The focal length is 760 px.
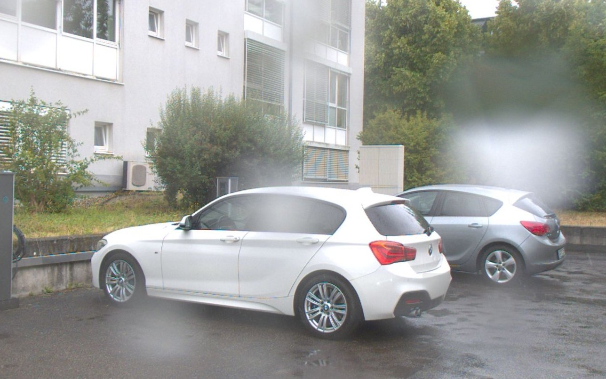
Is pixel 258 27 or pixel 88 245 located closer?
pixel 88 245

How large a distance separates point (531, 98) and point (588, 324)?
18429mm

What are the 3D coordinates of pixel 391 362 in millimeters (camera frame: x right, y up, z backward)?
(832, -1561, -7235)

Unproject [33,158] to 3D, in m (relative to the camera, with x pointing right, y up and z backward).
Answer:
(-4.96, 0.54, -13.75)

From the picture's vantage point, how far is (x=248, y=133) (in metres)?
15.6

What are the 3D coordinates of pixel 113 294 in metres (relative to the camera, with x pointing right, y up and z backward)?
(-2.23, -1.19, -8.87)

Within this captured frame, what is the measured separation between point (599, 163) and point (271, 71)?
11321 mm

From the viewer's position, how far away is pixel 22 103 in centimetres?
1613

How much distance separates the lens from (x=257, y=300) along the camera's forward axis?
26.0 feet

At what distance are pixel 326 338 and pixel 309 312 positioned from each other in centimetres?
31

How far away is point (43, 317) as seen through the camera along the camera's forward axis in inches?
314

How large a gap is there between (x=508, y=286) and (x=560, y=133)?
1349 centimetres

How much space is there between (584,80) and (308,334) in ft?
73.0

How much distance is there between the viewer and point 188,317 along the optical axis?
8370mm

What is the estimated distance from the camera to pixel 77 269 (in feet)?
33.0

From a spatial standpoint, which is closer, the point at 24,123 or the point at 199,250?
the point at 199,250

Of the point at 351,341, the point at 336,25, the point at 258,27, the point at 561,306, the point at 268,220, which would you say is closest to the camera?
the point at 351,341

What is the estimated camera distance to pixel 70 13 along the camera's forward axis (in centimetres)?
2059

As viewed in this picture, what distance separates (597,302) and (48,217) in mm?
8915

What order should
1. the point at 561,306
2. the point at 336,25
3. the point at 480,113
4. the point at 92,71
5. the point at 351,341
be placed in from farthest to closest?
the point at 480,113, the point at 336,25, the point at 92,71, the point at 561,306, the point at 351,341

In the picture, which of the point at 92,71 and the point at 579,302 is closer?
the point at 579,302

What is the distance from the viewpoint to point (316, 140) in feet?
97.9

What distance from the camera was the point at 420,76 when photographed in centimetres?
4084
